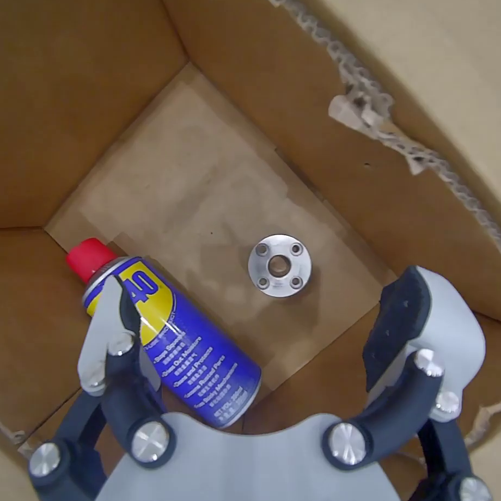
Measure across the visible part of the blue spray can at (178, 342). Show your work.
Physical size ~ 19.4 cm
Edges: (75, 247), (248, 407)
Size in the image = sqrt((248 - 75)**2 + (407 - 247)**2) = 236 px
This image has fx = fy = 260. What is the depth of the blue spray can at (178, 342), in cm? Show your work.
Depth = focal length * physical size / size in the image = 260 * 19.4 / 236 = 21.4 cm
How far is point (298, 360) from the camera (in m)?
0.267
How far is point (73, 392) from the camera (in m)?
0.166
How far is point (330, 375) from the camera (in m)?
0.228
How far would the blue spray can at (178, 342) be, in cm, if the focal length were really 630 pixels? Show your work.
Depth = focal length * physical size / size in the image = 630 * 19.4 / 236 = 51.8 cm
